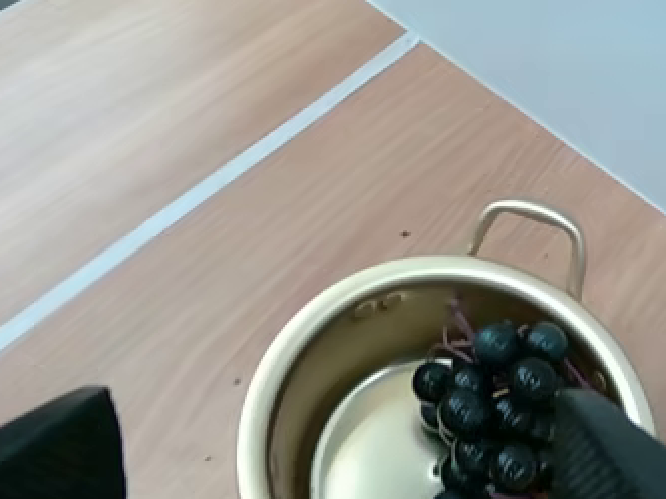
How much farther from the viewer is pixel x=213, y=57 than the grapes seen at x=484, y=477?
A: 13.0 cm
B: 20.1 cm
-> B: 20.1 cm
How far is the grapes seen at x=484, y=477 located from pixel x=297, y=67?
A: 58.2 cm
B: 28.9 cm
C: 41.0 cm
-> B: 28.9 cm
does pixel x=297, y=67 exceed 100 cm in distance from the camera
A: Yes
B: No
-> B: No
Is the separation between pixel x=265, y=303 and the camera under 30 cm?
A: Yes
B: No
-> B: No
